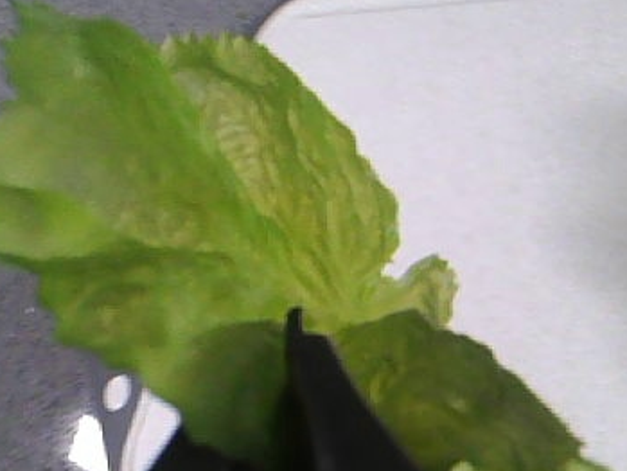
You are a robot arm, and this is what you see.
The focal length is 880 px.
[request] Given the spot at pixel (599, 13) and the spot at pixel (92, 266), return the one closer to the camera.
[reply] the spot at pixel (92, 266)
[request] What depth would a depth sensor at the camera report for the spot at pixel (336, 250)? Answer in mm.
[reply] 138 millimeters
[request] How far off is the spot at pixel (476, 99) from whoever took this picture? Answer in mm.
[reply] 313 millimeters
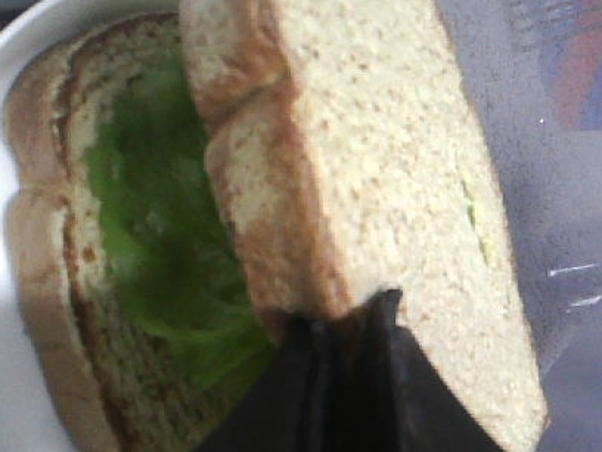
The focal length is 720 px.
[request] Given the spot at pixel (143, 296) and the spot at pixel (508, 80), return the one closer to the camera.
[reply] the spot at pixel (143, 296)
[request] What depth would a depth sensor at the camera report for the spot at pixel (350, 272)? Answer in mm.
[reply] 121 millimeters
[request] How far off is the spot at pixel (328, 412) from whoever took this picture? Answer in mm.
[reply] 105 millimeters
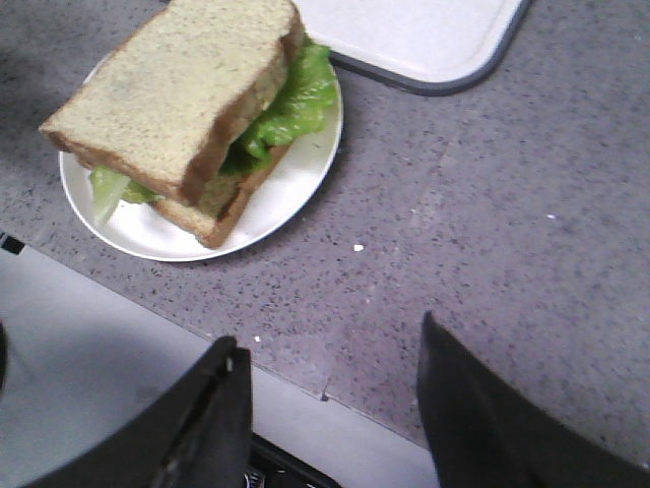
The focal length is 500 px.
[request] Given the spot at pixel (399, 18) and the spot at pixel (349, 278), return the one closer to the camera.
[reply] the spot at pixel (349, 278)
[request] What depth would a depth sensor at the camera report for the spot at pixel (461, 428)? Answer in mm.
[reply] 80 millimeters
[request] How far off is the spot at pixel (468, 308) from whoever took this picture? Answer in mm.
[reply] 281 millimeters
